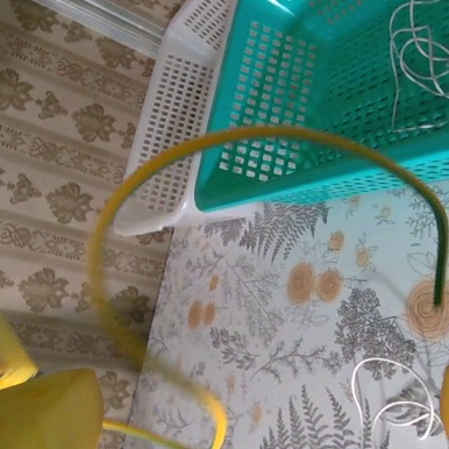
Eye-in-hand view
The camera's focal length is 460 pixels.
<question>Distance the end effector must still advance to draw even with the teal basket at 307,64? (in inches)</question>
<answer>17.4 inches.</answer>
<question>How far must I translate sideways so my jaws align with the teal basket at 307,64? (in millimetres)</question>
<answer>47 millimetres to the right.</answer>
